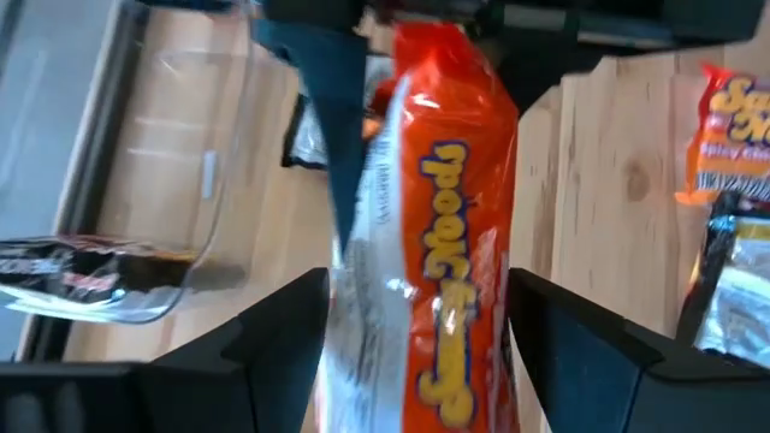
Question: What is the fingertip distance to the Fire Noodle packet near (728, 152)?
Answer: approx 31.5 centimeters

